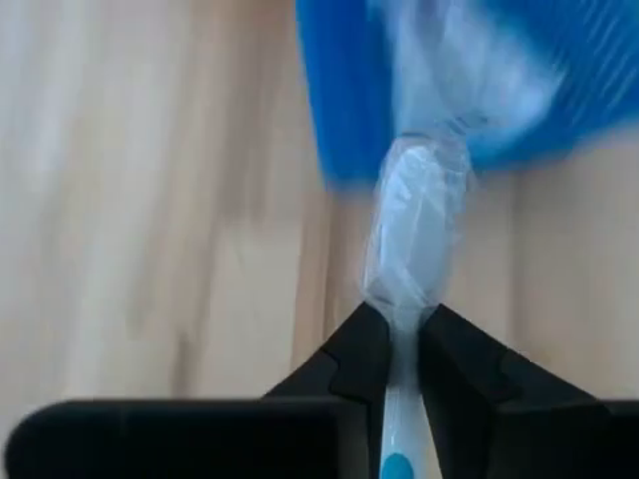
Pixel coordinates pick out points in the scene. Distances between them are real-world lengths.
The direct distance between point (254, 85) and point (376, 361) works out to 18 cm.
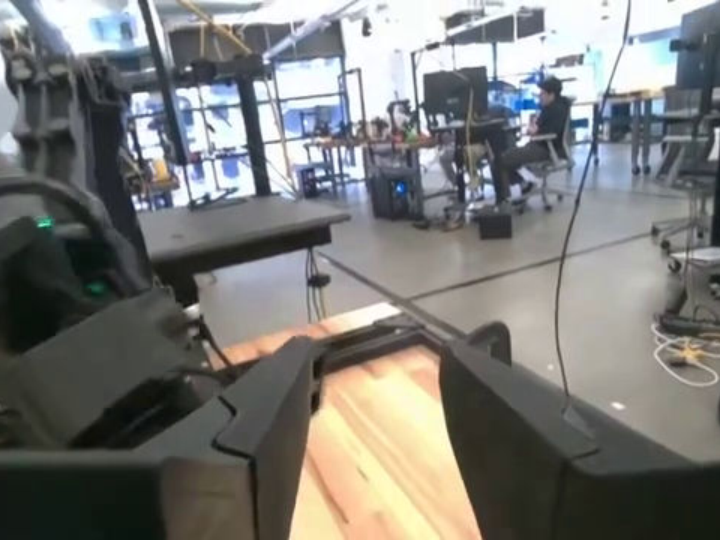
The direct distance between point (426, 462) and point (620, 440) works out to 46 cm.
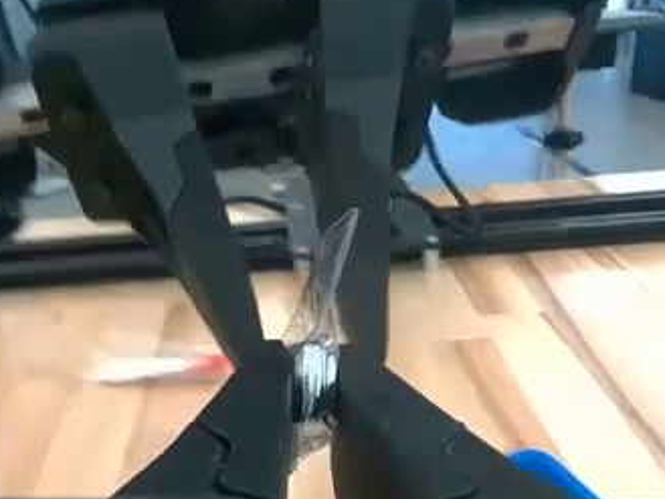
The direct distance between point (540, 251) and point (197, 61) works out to 47 cm.
